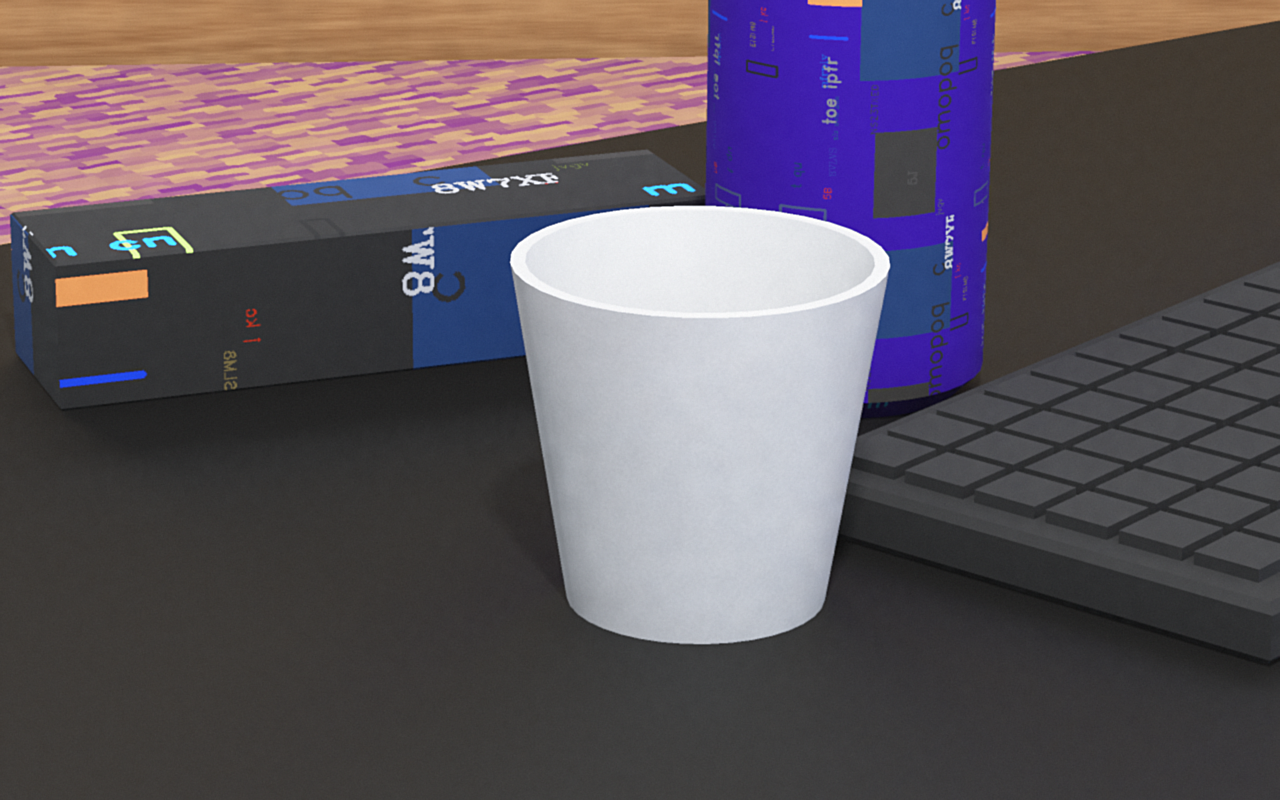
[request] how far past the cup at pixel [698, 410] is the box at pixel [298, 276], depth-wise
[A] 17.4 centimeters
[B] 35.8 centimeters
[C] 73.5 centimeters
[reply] A
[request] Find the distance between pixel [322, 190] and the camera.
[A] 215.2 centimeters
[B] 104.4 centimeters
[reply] B
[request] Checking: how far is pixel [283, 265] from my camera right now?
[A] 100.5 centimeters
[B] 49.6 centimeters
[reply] A
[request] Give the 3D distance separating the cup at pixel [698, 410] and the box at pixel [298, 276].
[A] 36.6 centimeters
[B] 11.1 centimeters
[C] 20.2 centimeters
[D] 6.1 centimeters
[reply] C
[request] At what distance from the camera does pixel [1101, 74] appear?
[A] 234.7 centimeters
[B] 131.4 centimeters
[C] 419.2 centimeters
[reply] B
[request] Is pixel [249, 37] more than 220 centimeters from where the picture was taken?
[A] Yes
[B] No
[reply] A
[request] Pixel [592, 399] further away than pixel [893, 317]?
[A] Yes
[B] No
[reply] B
